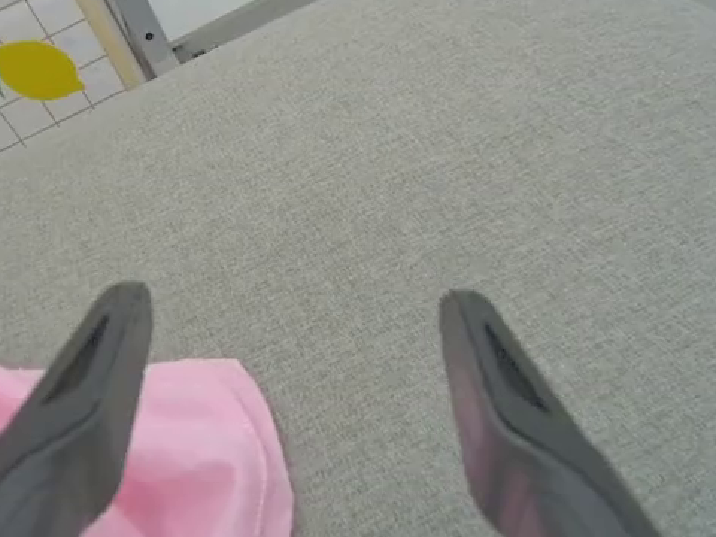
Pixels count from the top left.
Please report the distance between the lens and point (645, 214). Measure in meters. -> 0.254 meters
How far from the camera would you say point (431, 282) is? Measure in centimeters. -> 25.0 centimeters
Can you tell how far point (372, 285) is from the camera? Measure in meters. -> 0.254 meters
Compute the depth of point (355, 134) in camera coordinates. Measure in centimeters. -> 31.4 centimeters
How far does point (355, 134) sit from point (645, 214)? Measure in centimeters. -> 11.8 centimeters
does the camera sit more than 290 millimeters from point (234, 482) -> No
